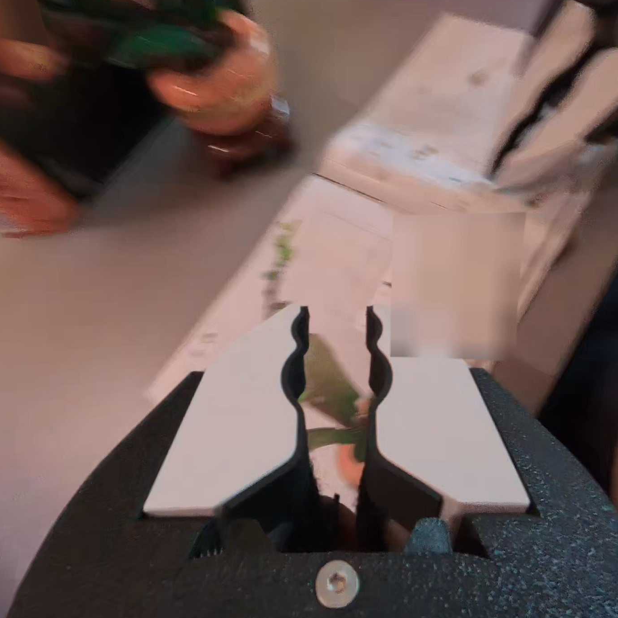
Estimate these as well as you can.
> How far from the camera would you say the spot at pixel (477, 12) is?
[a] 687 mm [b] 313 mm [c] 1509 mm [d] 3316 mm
b
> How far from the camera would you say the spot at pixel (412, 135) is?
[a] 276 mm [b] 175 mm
a
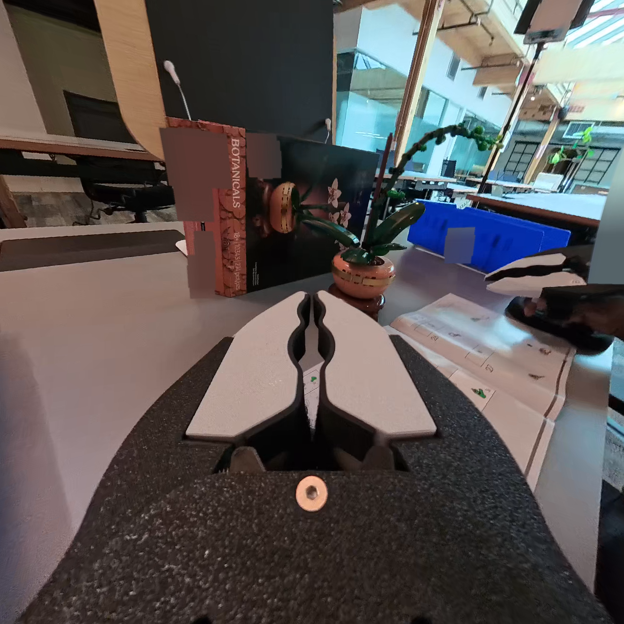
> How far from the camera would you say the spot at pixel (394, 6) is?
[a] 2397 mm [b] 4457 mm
b
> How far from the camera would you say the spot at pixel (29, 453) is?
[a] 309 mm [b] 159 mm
b
